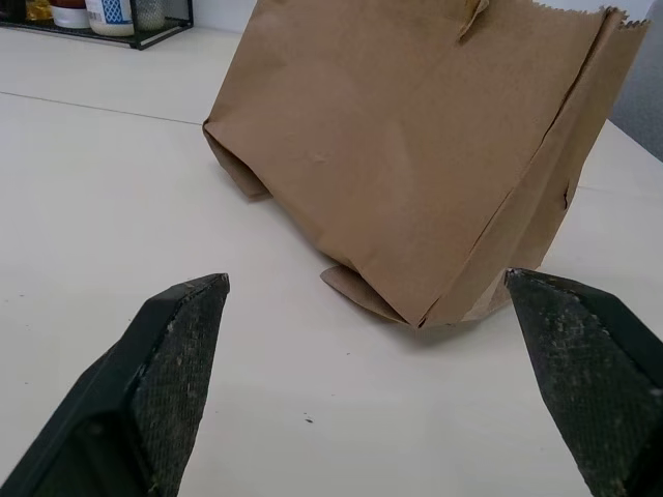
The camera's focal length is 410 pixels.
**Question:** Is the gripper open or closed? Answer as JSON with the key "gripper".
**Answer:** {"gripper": "open"}

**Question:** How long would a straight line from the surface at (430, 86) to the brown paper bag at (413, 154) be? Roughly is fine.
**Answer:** 3 cm.

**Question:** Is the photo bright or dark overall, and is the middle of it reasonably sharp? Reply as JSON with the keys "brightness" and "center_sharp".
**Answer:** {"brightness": "bright", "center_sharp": true}

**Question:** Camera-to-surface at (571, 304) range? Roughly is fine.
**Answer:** 8 cm.

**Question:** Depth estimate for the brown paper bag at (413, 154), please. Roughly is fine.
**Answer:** 18 cm.

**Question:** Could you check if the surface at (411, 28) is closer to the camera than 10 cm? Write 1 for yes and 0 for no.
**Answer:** 0

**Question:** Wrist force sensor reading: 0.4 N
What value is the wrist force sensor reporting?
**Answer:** The wrist force sensor is reporting 0.4 N.

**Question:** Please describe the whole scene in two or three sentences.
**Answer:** A brown paper bag with a jagged top edge is on a white surface. Two dark gripper fingers reach in from the lower left and lower right. Part of a black rack holding a few containers shows in the top left corner.

